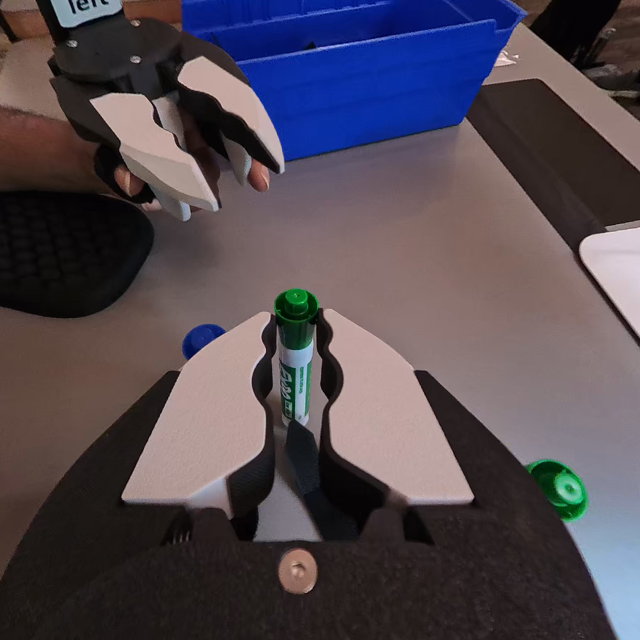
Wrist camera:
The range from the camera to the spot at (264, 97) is 11.7 inches.
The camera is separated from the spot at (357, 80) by 12.6 inches.
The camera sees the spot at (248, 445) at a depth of 2.8 inches.
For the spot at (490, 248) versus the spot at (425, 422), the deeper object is the spot at (490, 248).
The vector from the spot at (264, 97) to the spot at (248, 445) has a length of 12.5 inches.
